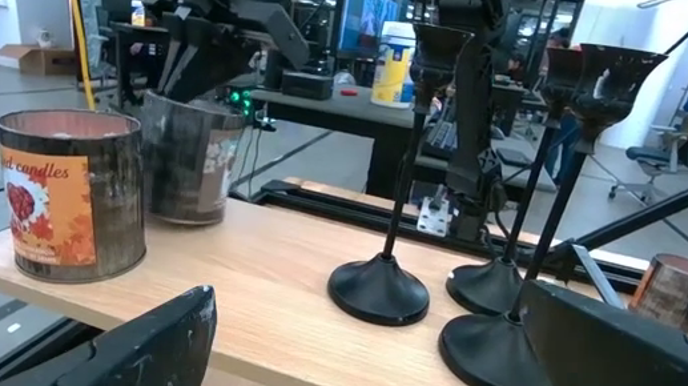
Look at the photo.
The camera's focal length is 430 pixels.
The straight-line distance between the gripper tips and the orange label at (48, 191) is 20.0 centimetres.
